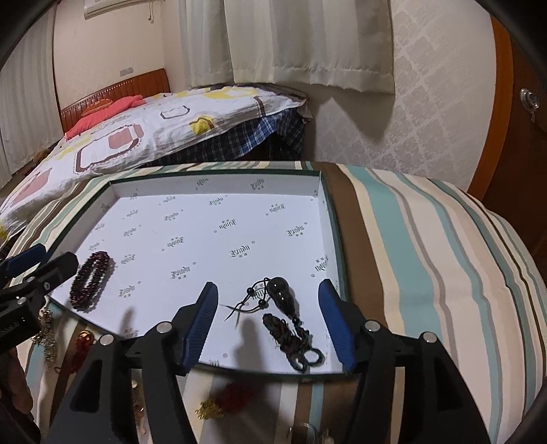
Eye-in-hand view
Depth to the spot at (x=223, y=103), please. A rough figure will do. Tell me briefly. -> About 67 centimetres.
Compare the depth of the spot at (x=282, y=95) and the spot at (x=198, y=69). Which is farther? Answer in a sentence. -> The spot at (x=198, y=69) is deeper.
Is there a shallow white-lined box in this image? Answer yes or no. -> Yes.
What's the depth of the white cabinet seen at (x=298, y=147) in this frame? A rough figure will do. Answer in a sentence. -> There isn't a white cabinet in this view.
